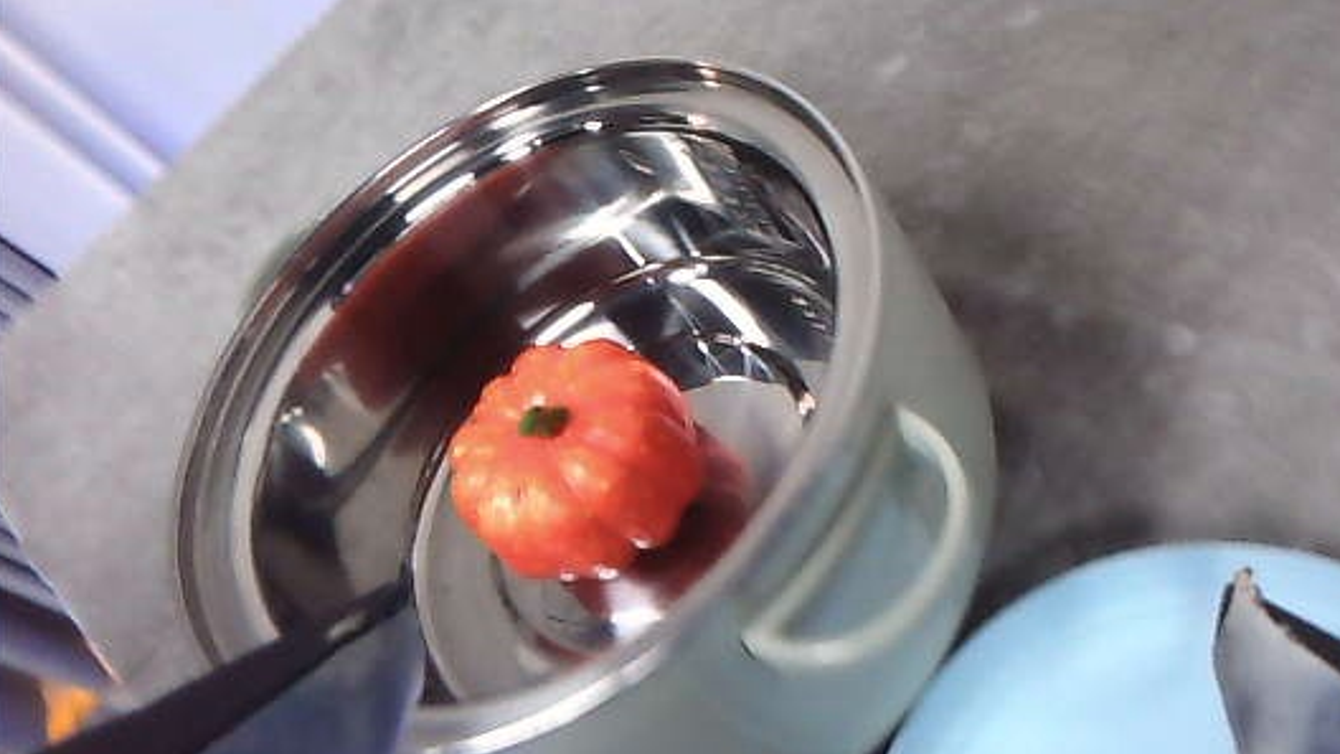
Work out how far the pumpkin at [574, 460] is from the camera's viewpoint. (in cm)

35.1

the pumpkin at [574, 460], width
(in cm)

7.6

